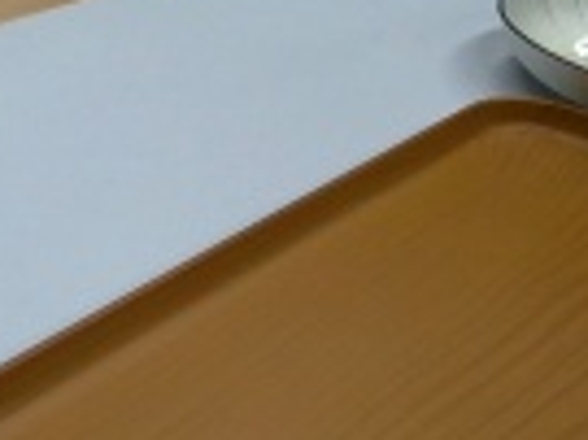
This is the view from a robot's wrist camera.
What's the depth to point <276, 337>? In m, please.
About 0.288 metres.
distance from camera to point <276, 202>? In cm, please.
About 36.3 centimetres.
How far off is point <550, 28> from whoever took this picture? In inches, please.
About 20.5 inches.
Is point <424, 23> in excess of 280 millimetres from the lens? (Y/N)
Y.
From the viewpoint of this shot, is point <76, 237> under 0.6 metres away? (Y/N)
Y.
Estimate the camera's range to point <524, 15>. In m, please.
About 0.508 metres.
